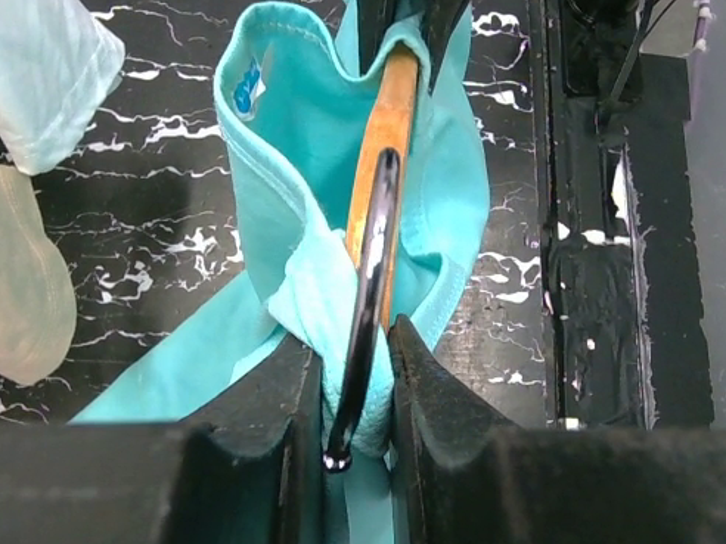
Can you tell how far the surface at (86, 47) is from the camera? A rough figure will do. Spell it out.
=> Thirty-one centimetres
Is the surface at (480, 288) more in the foreground than the surface at (356, 276)? Answer yes or no.
=> No
in the picture how much farther away the surface at (46, 199) is than the surface at (446, 22)
A rough figure will do. Spell it out.
=> Twenty-seven centimetres
Distance of the surface at (464, 314) from the lens? A rough figure will do. Spell it out.
=> Forty-six centimetres
Depth reading at the surface at (610, 213)? A rough figure will do. Spell it out.
=> Forty-eight centimetres
Distance between the surface at (86, 47) and the surface at (46, 199) please
A rough figure will do. Spell it out.
=> Nineteen centimetres
